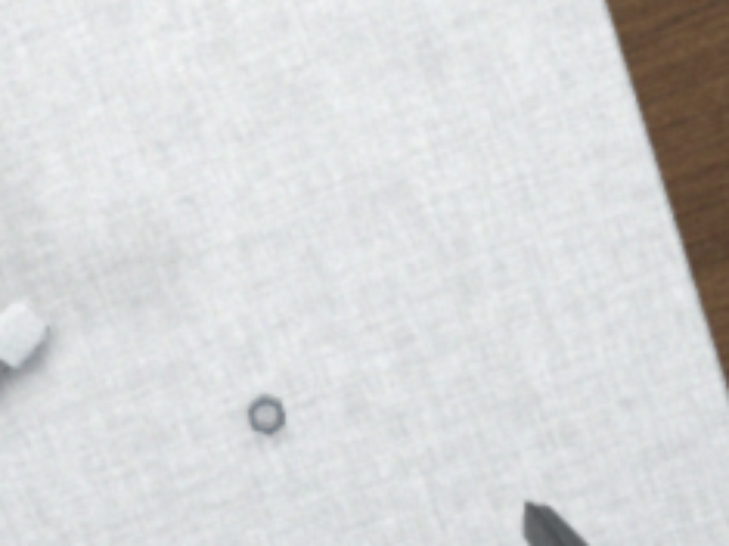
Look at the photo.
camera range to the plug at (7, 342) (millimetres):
414
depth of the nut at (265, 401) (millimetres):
434
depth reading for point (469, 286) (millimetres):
439
